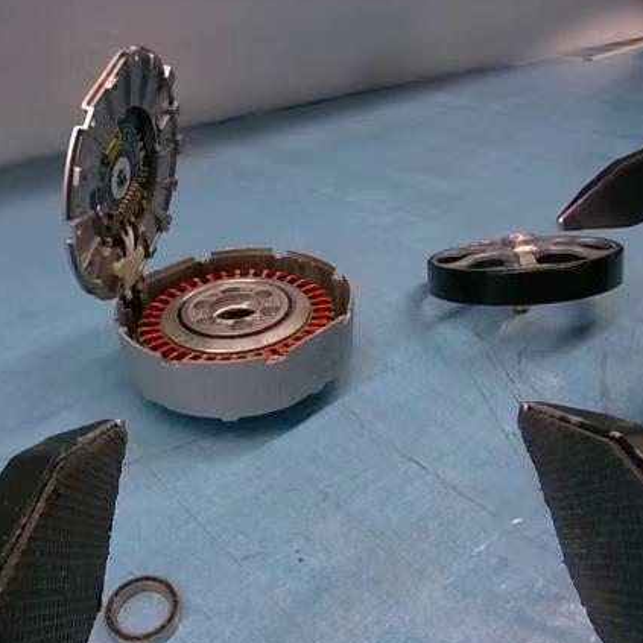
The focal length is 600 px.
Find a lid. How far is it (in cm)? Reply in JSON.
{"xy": [120, 163], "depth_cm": 22.1}
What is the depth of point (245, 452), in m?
0.215
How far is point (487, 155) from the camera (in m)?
0.483
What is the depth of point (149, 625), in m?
0.161
